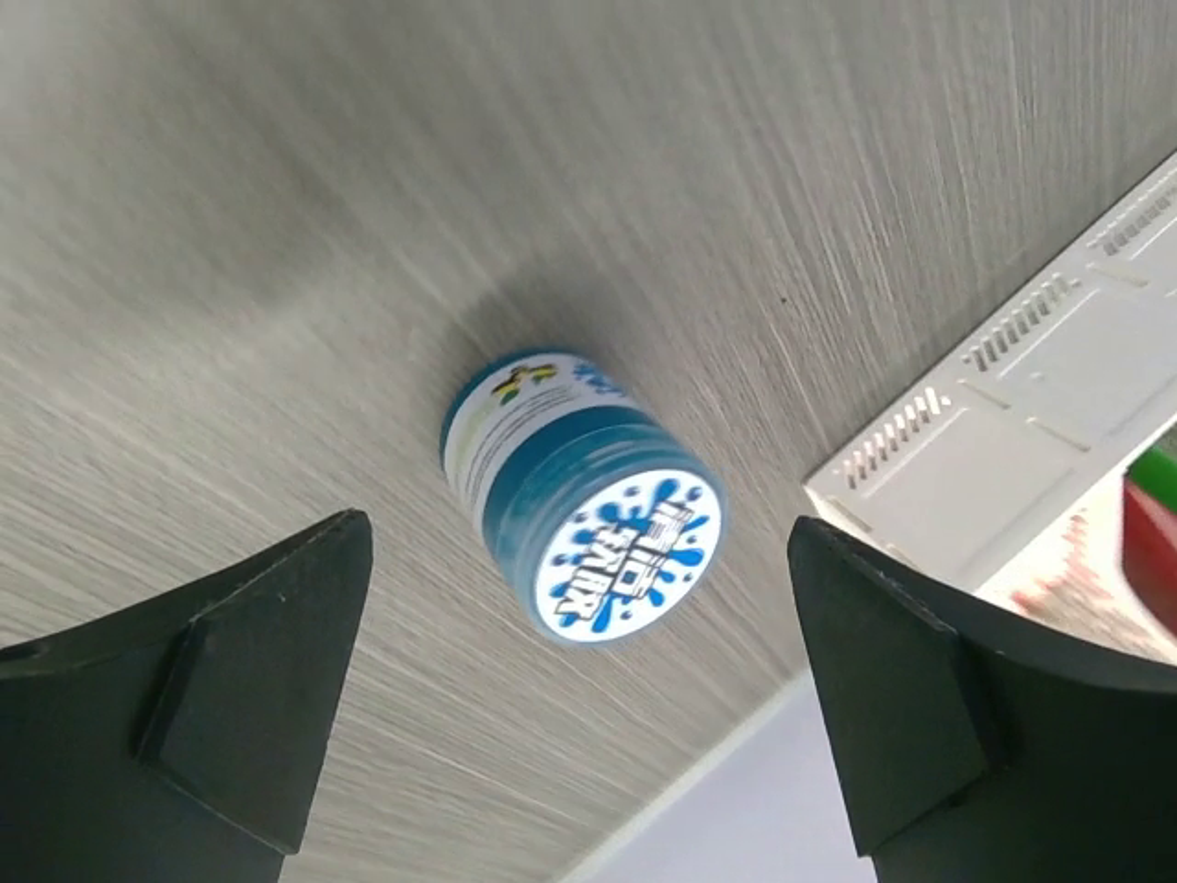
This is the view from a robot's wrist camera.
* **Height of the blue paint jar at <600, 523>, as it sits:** 72 mm
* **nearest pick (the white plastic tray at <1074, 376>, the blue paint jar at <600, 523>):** the blue paint jar
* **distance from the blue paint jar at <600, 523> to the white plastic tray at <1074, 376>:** 238 mm
